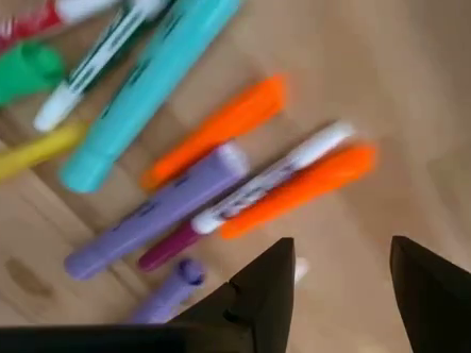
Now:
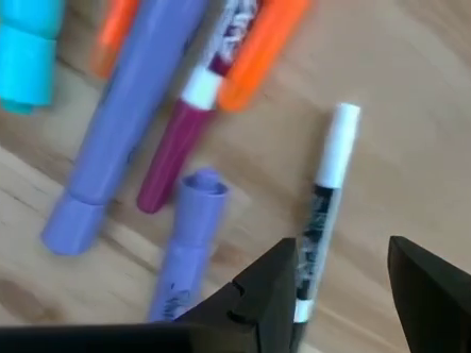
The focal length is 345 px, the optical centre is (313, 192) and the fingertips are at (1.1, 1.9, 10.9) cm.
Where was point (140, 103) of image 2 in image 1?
[165, 218]
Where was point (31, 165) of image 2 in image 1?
[67, 204]
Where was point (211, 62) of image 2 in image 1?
[220, 212]
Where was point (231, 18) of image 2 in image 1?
[241, 198]
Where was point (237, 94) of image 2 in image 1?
[232, 232]
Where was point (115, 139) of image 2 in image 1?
[140, 233]
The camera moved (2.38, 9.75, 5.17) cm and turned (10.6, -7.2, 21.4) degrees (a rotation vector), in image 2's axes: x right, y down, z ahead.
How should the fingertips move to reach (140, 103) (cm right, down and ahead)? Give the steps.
In image 1: (165, 218)
Lens distortion: small
Corrected for the turn = (165, 218) rotated by (-10.6, 7.2, -21.4) degrees = (239, 325)
Parallax in y = 325 − 103 = 222 px
Pixels from centre = 325 − 192 = 133 px
Depth = (focal length × move down − pixels from centre × move ahead) / parallax = (345 × 9.75 − 133 × 5.17) / 222 = (3363.75 − 687.61) / 222 = 2676.14 / 222 = 12.1 cm
Right of the camera = (x − centre x) × depth / focal length = (140 − 313) × 12.1 / 345 = -6.1 cm
Down from the camera = (y − centre y) × depth / focal length = (103 − 192) × 12.1 / 345 = -3.1 cm
From the fingertips = (right, down, depth) − fingertips = (-6.1, -3.1, 12.1) − (1.1, 1.9, 10.9) = (-7.2, -5.0, 1.2) cm
Between the fingers? no
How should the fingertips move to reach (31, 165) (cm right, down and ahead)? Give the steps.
In image 1: (67, 204)
Lens distortion: small
Corrected for the turn = (67, 204) rotated by (-10.6, 7.2, -21.4) degrees = (149, 344)
Parallax in y = 344 − 165 = 179 px
Pixels from centre = 344 − 192 = 152 px
Depth = (focal length × move down − pixels from centre × move ahead) / parallax = (345 × 9.75 − 152 × 5.17) / 179 = (3363.75 − 785.84) / 179 = 2577.91 / 179 = 14.4 cm
Right of the camera = (x − centre x) × depth / focal length = (31 − 313) × 14.4 / 345 = -11.8 cm
Down from the camera = (y − centre y) × depth / focal length = (165 − 192) × 14.4 / 345 = -1.1 cm
From the fingertips = (right, down, depth) − fingertips = (-11.8, -1.1, 14.4) − (1.1, 1.9, 10.9) = (-12.9, -3.0, 3.5) cm
Between the fingers? no
